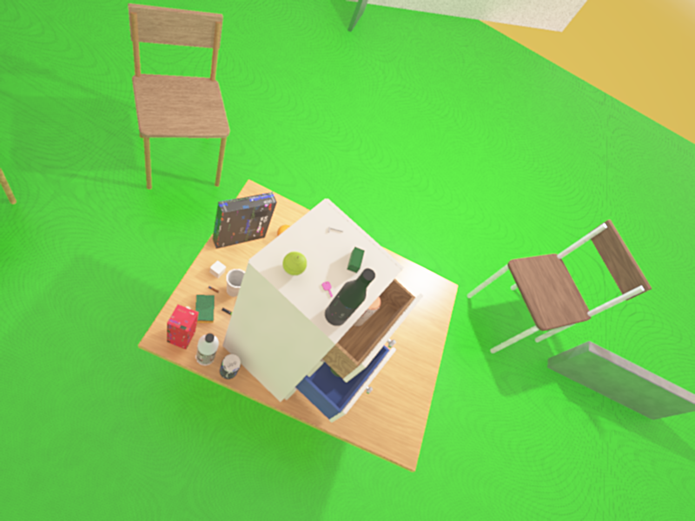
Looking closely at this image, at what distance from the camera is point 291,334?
123.5 cm

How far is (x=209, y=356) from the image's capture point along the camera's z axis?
1541 mm

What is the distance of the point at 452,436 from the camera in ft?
8.16

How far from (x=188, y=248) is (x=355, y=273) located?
1.57 metres

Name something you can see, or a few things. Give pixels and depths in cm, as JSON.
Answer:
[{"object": "jar", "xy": [229, 366], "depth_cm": 154.5}, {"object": "sponge", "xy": [205, 308], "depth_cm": 169.3}, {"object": "bottle", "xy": [349, 299], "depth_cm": 100.8}]

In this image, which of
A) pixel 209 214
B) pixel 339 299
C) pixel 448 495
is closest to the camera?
pixel 339 299

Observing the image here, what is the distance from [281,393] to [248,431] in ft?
2.33

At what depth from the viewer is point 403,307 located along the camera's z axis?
1271 millimetres

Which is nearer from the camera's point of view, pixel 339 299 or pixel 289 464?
pixel 339 299

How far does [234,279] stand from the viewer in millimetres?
1769

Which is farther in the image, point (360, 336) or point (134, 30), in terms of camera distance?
point (134, 30)

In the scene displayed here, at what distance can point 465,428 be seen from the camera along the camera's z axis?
2.54m

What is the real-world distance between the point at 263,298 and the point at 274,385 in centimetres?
51.0

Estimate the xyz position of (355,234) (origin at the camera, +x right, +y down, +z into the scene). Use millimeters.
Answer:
(23, -72, 1285)

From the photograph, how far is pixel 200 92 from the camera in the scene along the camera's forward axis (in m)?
2.46

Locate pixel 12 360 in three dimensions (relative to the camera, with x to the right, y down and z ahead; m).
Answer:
(-1.464, 0.438, 1.986)

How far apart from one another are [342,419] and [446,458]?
1020 mm

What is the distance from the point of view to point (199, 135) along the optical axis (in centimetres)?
233.0
